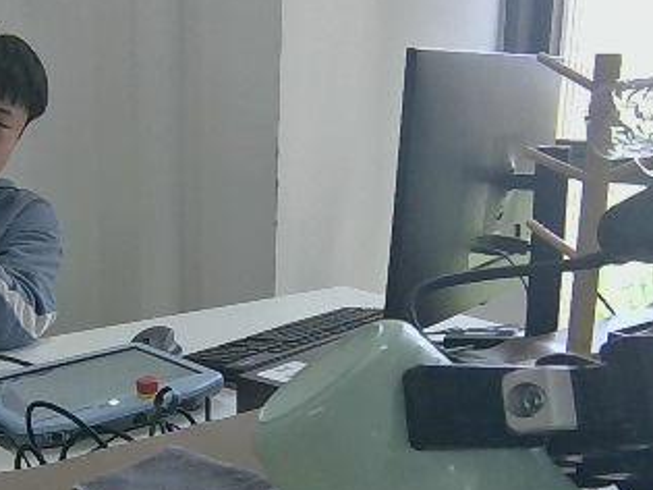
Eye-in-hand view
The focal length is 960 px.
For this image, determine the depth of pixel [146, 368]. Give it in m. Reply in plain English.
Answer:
About 1.27 meters from the camera.
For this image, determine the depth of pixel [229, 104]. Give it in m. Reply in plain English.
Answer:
About 2.58 meters from the camera.
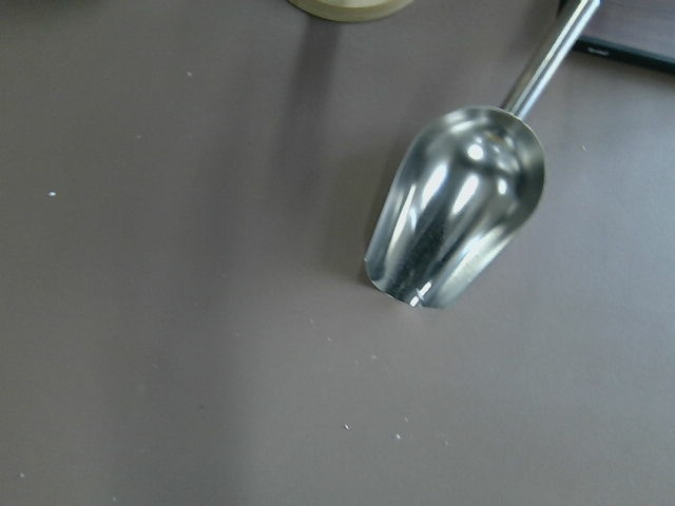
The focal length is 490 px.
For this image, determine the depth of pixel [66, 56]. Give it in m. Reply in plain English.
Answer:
About 0.33 meters from the camera.
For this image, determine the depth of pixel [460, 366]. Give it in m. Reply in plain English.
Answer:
About 0.34 meters from the camera.
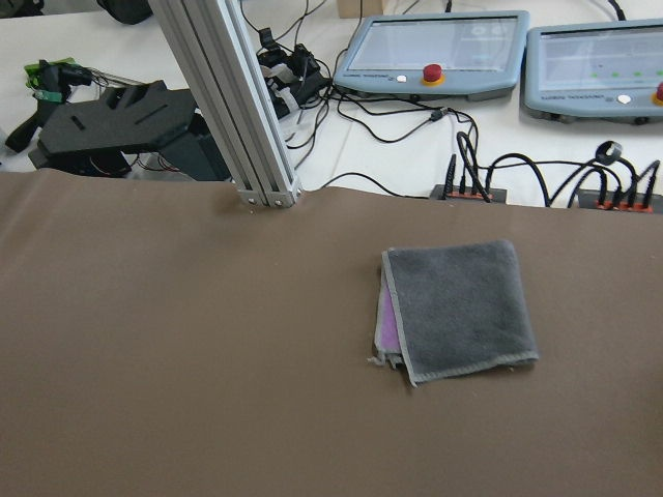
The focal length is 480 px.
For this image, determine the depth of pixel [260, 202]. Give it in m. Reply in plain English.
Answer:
About 0.55 meters from the camera.
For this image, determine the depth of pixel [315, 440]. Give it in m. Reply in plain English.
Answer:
About 0.38 meters from the camera.
